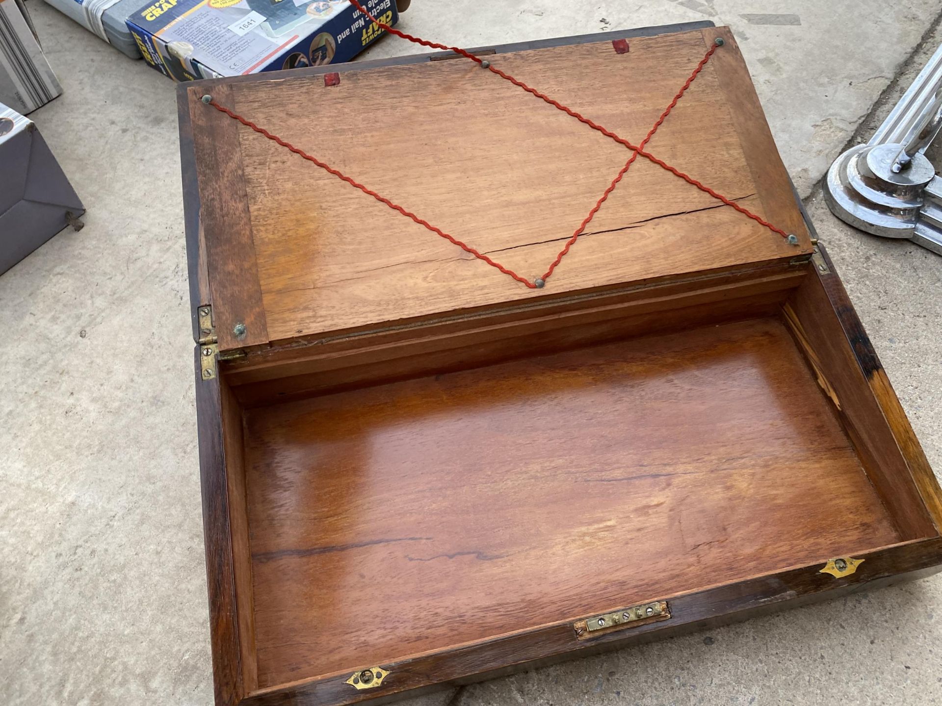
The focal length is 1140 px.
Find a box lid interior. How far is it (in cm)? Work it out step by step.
Pixel: (478, 183)
Endpoints: (200, 211), (774, 150)
Apparent size = sqrt((774 - 200)^2 + (211 - 150)^2) = 577 px
Physical size ≈ 46.0 cm
Distance from the camera = focal length * physical size / apparent size = 1140 * 46.0 / 577 = 90.9 cm
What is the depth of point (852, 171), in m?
1.161
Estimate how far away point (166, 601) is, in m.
0.938
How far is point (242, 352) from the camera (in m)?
0.848
